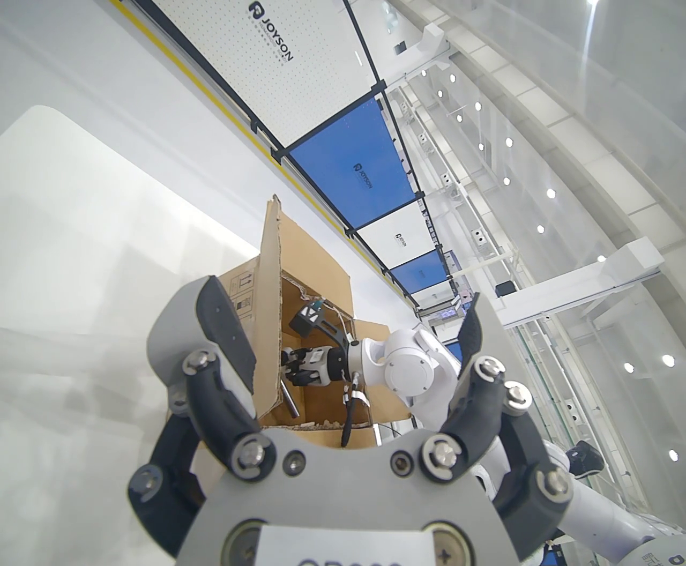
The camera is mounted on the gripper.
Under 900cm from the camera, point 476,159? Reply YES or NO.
YES
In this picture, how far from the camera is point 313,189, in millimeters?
2848mm
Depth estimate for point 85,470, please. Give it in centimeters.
23.9cm
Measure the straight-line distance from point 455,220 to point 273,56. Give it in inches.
230.9in
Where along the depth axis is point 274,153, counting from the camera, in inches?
94.0in
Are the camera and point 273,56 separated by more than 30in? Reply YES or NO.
YES
